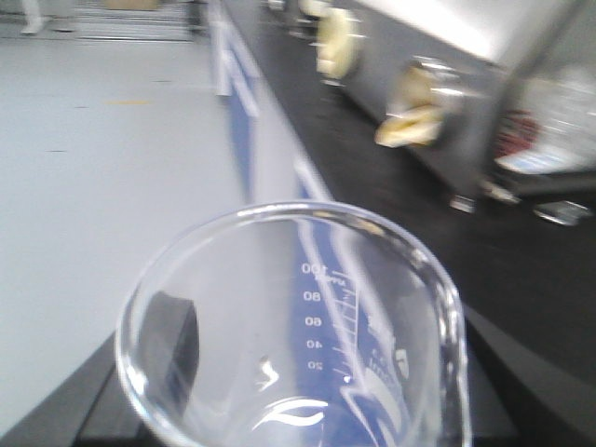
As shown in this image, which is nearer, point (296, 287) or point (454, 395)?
point (454, 395)

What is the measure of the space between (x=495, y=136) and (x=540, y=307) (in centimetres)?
22.9

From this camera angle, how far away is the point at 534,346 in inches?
19.66

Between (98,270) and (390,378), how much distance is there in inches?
68.31

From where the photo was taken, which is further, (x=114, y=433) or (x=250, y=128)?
(x=250, y=128)

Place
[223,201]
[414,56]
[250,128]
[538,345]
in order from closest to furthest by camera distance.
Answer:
1. [538,345]
2. [414,56]
3. [250,128]
4. [223,201]

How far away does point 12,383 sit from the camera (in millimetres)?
1258

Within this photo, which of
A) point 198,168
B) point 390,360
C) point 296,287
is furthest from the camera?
point 198,168

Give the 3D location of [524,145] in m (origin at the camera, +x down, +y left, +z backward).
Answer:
(-0.107, -0.386, -0.785)

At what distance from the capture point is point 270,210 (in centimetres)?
11.5

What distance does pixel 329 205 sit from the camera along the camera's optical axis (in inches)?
4.52

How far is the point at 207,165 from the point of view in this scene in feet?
7.925

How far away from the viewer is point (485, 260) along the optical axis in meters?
0.631

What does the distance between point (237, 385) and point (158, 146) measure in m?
2.570

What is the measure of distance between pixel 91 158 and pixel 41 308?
3.508 ft

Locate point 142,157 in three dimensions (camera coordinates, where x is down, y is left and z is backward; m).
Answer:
(-0.267, 0.812, -2.420)

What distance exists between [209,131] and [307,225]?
275.4cm

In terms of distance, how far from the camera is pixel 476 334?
9.6 cm

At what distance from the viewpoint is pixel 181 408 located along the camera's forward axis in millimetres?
89

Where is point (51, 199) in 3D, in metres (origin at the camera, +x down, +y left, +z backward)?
(-0.039, 1.067, -2.017)

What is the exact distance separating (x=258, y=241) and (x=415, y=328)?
0.143ft

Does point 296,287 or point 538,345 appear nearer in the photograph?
point 296,287

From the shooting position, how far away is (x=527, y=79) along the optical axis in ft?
1.936
